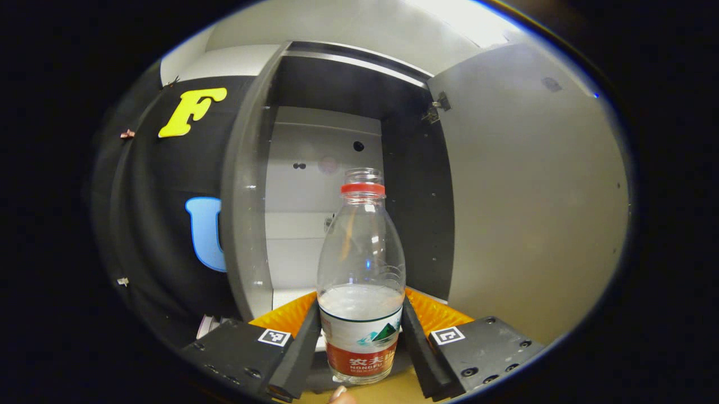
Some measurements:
[request] What's the as-the-crow-flies distance from the point at (356,334) to the point at (349,275)? [cm]
[reply] Looks like 4.8 centimetres.
[request] distance camera the point at (379,251)
[cm]
[reply] Roughly 9.9 centimetres.
[request] Which one's further back, the point at (290,82) or the point at (393,207)?
[reply] the point at (393,207)
[request] Checking: how far is the point at (307,282) from the point at (415,112)? [cm]
[reply] The distance is about 61.3 centimetres.
[request] In terms of distance to the camera, which is greater: the point at (356,334) or the point at (307,282)?
[reply] The farther one is the point at (307,282).
[request] Are the camera and the point at (415,112) separated by more than 20 centimetres? True or false?
[reply] true
[request] Now find how far the point at (379,251) is from the point at (290,82). [cm]
[reply] It comes to 47.1 centimetres.
[request] What distance is the point at (349,275) from the camera at? [cm]
[reply] About 9.5 centimetres from the camera.
